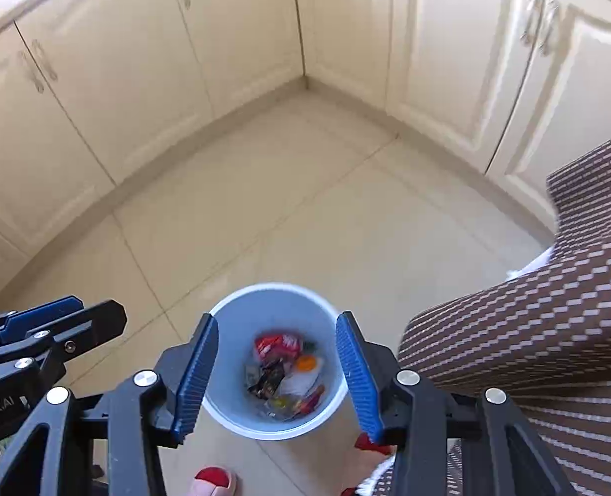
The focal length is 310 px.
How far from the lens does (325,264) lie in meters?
0.799

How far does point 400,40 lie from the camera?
0.719 meters

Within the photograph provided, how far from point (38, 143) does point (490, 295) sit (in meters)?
1.043

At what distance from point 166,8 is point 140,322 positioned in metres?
0.901

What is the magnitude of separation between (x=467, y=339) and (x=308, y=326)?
14.01 inches

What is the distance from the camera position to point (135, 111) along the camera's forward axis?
0.776 m

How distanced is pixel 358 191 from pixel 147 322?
0.717m

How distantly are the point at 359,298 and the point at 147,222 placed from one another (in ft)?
2.286

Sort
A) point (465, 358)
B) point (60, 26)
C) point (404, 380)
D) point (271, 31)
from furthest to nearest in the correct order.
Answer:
1. point (271, 31)
2. point (60, 26)
3. point (465, 358)
4. point (404, 380)

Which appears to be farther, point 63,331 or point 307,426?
point 307,426

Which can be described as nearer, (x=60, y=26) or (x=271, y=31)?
(x=60, y=26)

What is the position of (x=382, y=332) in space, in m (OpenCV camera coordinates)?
(0.185, 0.199, 0.701)

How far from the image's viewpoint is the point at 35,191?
0.661 m

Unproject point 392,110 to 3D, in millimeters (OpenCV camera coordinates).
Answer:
(307, -471, 959)

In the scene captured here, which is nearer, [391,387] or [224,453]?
[391,387]

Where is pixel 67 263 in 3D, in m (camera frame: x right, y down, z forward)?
(-0.824, 0.060, 0.840)

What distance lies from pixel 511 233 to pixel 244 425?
898 millimetres

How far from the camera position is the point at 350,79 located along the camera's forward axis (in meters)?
0.997

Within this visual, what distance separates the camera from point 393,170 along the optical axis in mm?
955

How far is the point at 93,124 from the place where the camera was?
700mm

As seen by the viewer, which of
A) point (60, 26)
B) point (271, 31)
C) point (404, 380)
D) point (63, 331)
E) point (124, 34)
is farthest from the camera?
point (271, 31)

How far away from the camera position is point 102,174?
32.52 inches

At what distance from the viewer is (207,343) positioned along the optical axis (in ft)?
0.326
